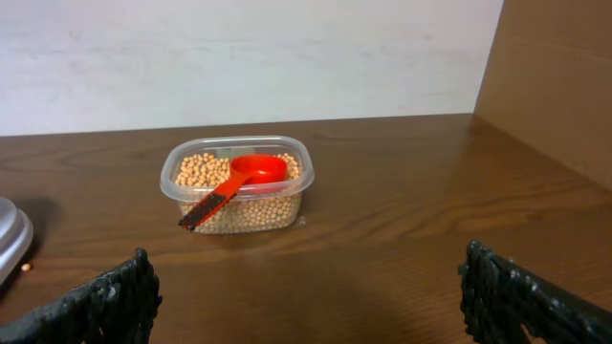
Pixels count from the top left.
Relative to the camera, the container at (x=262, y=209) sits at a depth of 323 mm.
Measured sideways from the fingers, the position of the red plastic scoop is 53 mm left.
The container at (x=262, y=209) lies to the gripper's left.
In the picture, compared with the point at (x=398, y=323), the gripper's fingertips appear higher.
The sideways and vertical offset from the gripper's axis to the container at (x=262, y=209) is 43 mm left and 100 mm down.
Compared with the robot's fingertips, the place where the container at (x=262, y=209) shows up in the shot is higher.
